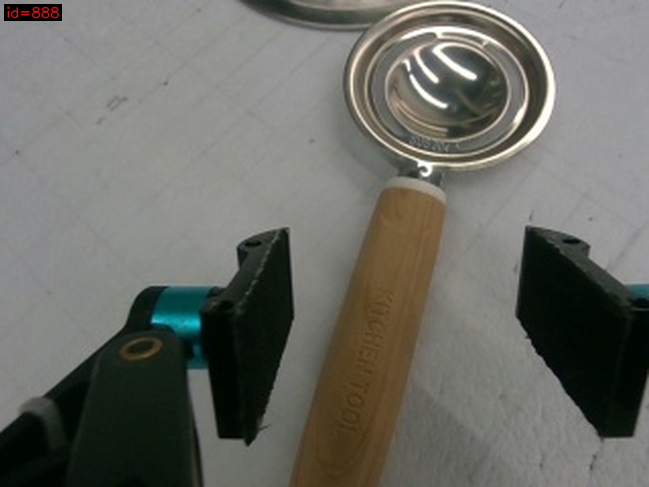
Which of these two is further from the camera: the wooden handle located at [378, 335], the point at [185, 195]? the point at [185, 195]
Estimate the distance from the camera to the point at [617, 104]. 6 inches
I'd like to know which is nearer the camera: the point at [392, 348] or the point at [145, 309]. the point at [145, 309]
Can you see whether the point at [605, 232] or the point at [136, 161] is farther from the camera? the point at [136, 161]
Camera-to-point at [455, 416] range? 5 inches
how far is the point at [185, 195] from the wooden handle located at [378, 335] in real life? 4 inches
